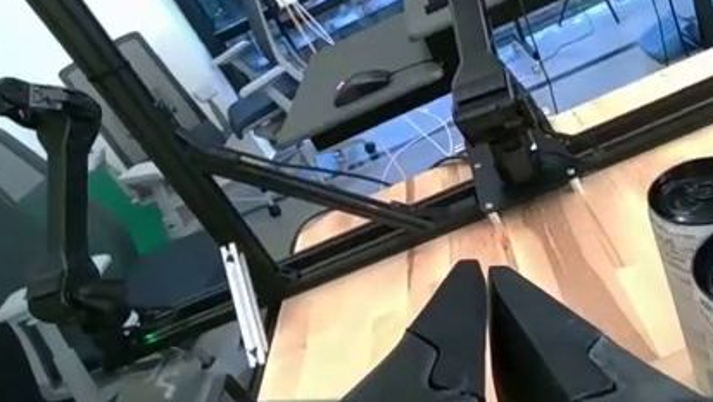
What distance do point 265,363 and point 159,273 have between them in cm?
123.8

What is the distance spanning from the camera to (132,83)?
2.114 ft

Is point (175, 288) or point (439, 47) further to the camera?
point (175, 288)

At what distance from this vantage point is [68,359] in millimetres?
1570

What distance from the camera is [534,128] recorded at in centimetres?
65.9

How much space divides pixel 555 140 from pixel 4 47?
3.228 m

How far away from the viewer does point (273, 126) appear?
3.038 meters

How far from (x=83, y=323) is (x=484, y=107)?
23.81 inches

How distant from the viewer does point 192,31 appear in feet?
11.714

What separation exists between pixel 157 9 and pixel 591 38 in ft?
8.322

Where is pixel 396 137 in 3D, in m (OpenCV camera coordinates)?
(0.235, -0.363, 3.170)

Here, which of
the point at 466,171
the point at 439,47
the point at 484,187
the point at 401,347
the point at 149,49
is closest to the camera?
the point at 401,347

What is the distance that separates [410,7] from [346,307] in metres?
0.740

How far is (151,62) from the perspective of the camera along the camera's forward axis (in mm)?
3030

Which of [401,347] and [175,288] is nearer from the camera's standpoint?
[401,347]

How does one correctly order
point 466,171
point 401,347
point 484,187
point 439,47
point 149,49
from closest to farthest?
point 401,347 < point 484,187 < point 466,171 < point 439,47 < point 149,49

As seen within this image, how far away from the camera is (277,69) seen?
2983 mm

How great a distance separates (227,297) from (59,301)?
200mm

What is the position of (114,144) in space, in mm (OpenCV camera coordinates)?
(-1202, -292, 3035)

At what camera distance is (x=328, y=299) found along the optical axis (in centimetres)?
72.3

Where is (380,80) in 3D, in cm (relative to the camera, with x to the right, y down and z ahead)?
(5.0, -23.4, 108.4)

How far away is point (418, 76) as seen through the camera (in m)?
1.050

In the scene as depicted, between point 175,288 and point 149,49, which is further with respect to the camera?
point 149,49
